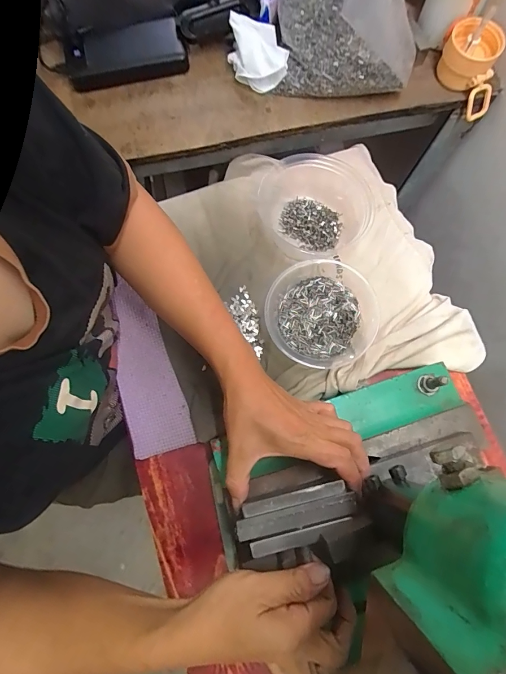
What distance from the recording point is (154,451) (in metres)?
0.400

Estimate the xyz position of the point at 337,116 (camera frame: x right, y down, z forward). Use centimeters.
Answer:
(11.3, -29.6, 47.7)

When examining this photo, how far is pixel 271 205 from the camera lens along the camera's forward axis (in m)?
0.478

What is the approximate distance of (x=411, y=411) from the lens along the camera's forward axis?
361 mm

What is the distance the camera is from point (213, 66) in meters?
0.502

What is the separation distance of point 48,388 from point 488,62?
1.999ft

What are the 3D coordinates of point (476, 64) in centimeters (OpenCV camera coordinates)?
(27.9, -34.0, 44.5)

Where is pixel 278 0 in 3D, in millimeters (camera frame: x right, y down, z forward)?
(34, -444, 471)

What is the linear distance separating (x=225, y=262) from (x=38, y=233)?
245 millimetres

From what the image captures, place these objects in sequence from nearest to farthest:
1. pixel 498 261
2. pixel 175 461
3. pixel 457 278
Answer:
1. pixel 175 461
2. pixel 498 261
3. pixel 457 278

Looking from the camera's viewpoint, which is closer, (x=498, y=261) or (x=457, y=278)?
(x=498, y=261)

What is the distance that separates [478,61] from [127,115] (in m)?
0.452

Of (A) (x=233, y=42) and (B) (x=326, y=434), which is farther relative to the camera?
(A) (x=233, y=42)

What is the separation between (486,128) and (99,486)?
29.52 inches

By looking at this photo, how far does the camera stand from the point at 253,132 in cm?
47.1

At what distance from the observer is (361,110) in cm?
48.2

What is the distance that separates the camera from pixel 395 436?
0.346 meters

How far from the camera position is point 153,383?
0.417 m

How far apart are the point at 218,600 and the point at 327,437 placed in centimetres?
14.4

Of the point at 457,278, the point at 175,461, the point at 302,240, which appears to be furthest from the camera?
the point at 457,278

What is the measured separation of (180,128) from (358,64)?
237 mm

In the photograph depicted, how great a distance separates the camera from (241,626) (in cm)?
24.6

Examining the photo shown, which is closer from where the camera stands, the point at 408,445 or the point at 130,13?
the point at 408,445
